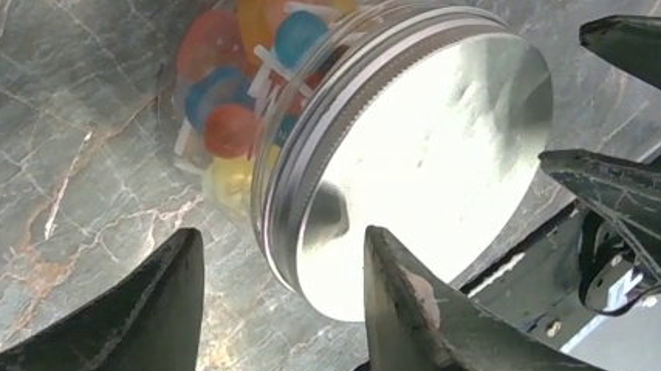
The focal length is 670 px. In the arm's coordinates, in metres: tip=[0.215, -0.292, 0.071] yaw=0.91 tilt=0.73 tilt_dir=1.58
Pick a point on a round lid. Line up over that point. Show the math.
Round lid: pixel (417, 141)
Where the gripper would land: (280, 243)
Gap right in the picture ≈ 0.030 m
Gap up in the picture ≈ 0.020 m
Picture right, in the arm's axes = (cos(yaw), sin(yaw)) = (cos(0.91), sin(0.91)) = (0.614, 0.790)
Picture up, in the arm's axes = (-sin(yaw), cos(yaw)) = (-0.790, 0.614)
Move = gap right × picture right + gap up × picture up = 0.030 × (0.614, 0.790) + 0.020 × (-0.790, 0.614) = (0.003, 0.036) m
New position = tip + move = (0.215, -0.292) + (0.003, 0.036) = (0.218, -0.256) m
Length of the move = √(0.003² + 0.036²) = 0.036 m
Lined up before moving (within 0.02 m)? 0.036 ≥ 0.02, so no
